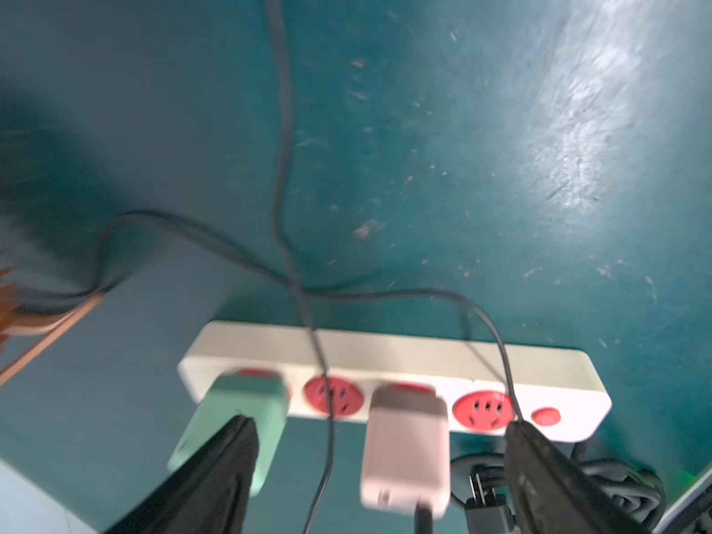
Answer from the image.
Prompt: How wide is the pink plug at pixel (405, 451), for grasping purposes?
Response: 4.1 cm

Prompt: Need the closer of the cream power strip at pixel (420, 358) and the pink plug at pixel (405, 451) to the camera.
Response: The pink plug

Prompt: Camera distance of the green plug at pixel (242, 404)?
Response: 15.9 cm

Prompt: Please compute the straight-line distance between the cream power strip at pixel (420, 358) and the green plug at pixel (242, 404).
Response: 9.8 cm

